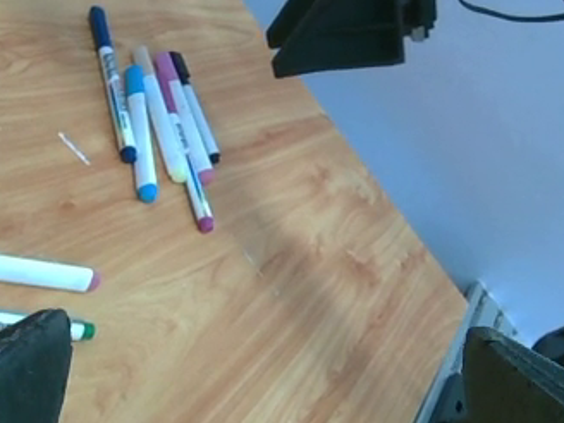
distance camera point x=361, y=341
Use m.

0.53

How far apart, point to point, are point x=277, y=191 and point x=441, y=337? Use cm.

22

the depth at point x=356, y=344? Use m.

0.52

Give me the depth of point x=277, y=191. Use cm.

57

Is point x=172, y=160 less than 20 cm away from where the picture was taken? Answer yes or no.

no

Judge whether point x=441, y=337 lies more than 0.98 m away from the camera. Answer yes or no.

no

